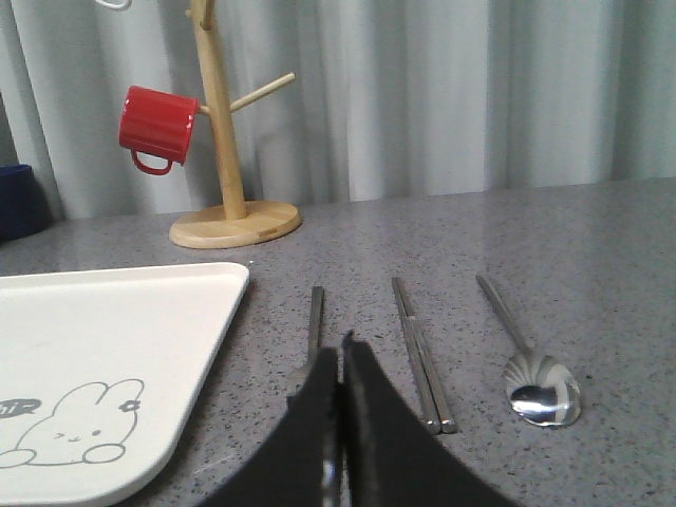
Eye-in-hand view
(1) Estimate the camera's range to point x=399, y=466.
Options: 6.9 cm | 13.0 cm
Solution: 6.9 cm
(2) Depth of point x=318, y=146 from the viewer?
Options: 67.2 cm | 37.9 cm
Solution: 67.2 cm
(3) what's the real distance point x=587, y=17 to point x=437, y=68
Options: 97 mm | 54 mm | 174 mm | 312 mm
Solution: 174 mm
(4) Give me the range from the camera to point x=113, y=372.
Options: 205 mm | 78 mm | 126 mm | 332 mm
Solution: 332 mm
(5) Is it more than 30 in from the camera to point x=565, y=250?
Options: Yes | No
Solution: No
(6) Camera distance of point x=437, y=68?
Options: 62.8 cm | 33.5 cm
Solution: 62.8 cm
